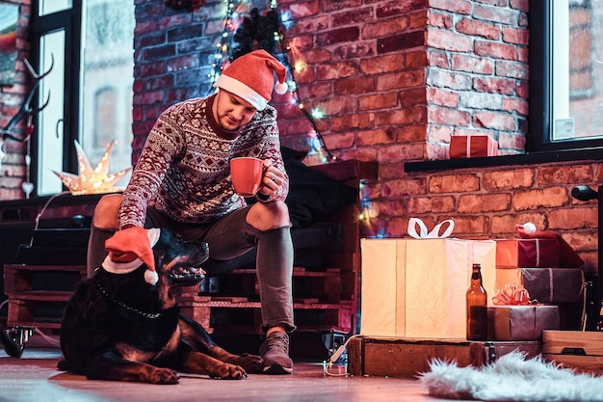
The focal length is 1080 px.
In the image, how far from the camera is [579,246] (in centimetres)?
400

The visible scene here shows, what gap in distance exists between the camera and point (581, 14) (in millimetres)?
4391

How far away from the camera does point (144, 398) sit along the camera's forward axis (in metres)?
2.57

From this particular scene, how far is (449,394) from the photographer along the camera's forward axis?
279cm

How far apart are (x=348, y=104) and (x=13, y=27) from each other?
9.39ft

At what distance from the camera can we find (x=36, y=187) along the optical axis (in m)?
6.65

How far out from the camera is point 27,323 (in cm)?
462

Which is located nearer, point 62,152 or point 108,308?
point 108,308

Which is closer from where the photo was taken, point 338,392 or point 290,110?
point 338,392

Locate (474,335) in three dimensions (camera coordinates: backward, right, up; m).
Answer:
(-3.36, 0.54, -0.42)

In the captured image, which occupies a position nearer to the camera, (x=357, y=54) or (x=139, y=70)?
(x=357, y=54)

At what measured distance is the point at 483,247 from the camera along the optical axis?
3.50m

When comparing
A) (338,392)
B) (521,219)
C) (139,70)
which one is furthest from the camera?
(139,70)

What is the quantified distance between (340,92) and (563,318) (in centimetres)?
144

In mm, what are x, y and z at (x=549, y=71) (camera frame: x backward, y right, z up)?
(-4543, 1043, 543)

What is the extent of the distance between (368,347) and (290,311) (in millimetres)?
297

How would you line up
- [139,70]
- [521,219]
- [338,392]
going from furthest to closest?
1. [139,70]
2. [521,219]
3. [338,392]

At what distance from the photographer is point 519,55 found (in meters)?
4.59

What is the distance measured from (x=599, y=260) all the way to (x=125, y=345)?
1.70m

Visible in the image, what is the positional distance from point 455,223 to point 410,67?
66cm

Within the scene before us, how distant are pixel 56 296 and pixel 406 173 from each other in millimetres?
1565

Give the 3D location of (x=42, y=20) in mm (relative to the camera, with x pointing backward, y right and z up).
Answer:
(-6668, -1596, 1112)

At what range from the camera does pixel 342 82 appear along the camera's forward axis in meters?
4.67
